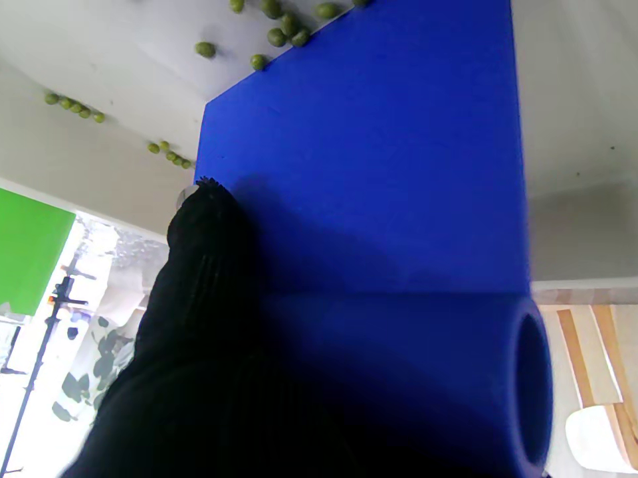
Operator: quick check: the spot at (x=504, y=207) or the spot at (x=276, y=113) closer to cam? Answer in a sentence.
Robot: From the camera's viewpoint, the closer of the spot at (x=504, y=207) and the spot at (x=276, y=113) is the spot at (x=504, y=207).
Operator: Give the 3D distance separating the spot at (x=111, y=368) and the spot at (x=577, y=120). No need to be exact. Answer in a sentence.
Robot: The spot at (x=577, y=120) lies at a distance from the spot at (x=111, y=368) of about 120 cm.
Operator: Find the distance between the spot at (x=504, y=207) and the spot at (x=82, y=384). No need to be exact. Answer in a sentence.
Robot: The distance from the spot at (x=504, y=207) to the spot at (x=82, y=384) is 126 cm.
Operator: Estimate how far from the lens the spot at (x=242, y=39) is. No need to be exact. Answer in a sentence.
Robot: The spot at (x=242, y=39) sits 12 cm from the camera.
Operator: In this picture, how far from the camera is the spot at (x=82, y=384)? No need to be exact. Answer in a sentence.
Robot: From where the picture was taken, the spot at (x=82, y=384) is about 102 cm away.
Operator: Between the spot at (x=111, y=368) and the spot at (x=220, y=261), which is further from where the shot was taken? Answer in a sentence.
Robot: In this photo, of the spot at (x=220, y=261) and the spot at (x=111, y=368), the more distant one is the spot at (x=111, y=368).
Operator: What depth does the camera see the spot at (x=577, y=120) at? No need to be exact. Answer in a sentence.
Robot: The spot at (x=577, y=120) appears at a camera distance of 13 cm.
